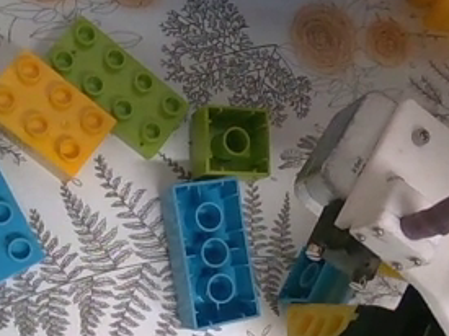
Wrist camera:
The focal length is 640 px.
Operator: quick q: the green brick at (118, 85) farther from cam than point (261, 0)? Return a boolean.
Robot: false
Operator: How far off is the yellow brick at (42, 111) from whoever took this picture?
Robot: about 26.5 centimetres
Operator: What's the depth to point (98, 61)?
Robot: about 28.7 centimetres
